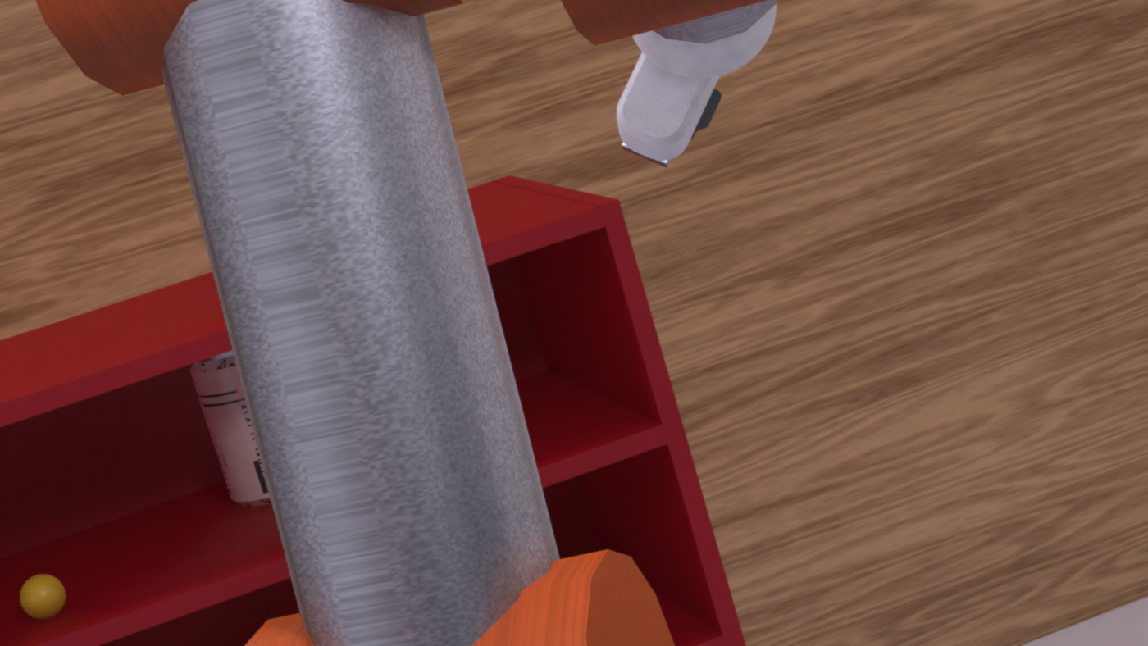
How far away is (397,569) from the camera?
0.666 m

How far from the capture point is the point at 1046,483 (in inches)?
119.95

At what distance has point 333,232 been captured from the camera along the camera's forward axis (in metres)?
0.662

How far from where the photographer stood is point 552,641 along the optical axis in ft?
2.161

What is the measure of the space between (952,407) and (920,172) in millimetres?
273

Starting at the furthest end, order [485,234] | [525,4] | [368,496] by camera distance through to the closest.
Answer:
[525,4]
[485,234]
[368,496]

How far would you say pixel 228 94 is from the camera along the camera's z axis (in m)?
0.664

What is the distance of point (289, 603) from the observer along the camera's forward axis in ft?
6.756

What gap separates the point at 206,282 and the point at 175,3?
4.324ft

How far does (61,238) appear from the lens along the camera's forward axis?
2.705m

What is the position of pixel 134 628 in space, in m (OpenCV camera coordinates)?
(-0.289, 0.201, 1.728)

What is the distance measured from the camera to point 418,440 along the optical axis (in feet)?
2.181

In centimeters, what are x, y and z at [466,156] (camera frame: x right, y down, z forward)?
(-11.6, -17.8, 281.4)

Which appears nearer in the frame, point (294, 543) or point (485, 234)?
point (294, 543)

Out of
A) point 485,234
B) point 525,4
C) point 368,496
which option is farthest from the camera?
point 525,4

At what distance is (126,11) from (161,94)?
2081mm

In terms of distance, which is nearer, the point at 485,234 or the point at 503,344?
the point at 503,344

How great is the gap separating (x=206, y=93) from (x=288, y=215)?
3.8cm

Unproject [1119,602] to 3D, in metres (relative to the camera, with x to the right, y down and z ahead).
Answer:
(0.643, 0.330, 3.090)

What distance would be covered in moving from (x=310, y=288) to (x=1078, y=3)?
2442 mm

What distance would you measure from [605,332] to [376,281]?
1.220 metres

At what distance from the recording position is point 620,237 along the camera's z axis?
1790mm
